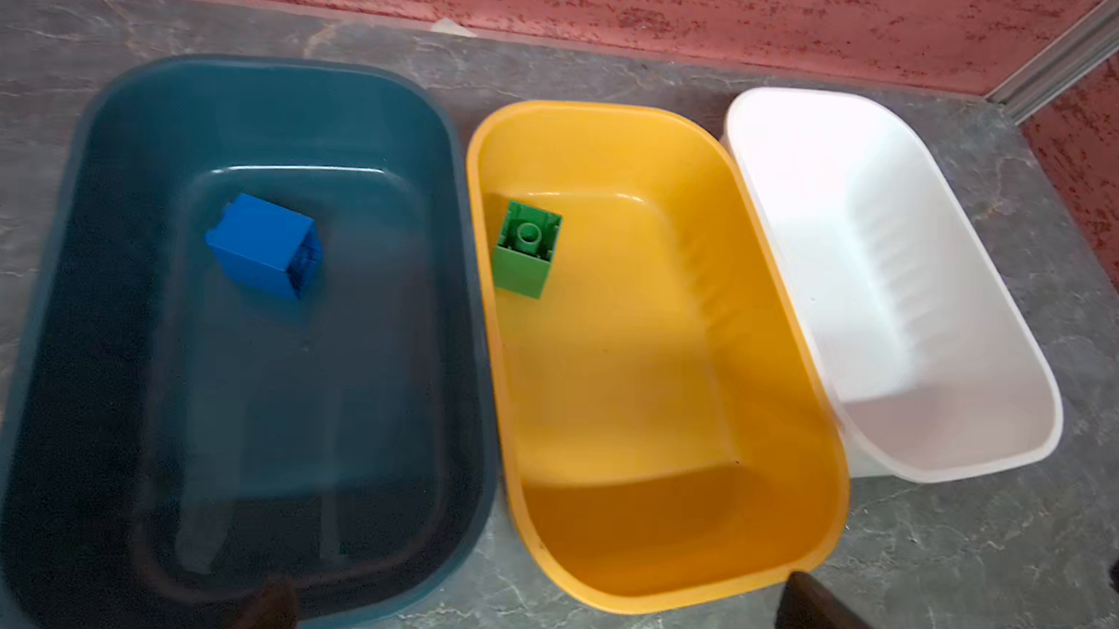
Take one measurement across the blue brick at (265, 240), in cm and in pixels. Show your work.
Actual span ≈ 4.2 cm
Opposite edges: (249, 286), (278, 206)
Span in pixels = √((278 - 249)² + (286 - 206)²) = 85 px
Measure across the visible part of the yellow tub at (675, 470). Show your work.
Actual span ≈ 24.5 cm
Opposite edges: (606, 104), (699, 601)
Span in pixels = √((699 - 606)² + (601 - 104)²) = 506 px
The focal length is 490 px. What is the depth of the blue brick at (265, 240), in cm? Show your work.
Distance from the camera = focal length · actual span / span in pixels = 490 · 4.2 / 85 = 24.2 cm
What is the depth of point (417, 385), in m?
0.261
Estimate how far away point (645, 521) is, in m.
0.262
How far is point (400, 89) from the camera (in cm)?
26.3
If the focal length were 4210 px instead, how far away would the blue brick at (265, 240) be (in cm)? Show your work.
Distance from the camera = focal length · actual span / span in pixels = 4210 · 4.2 / 85 = 208.0 cm
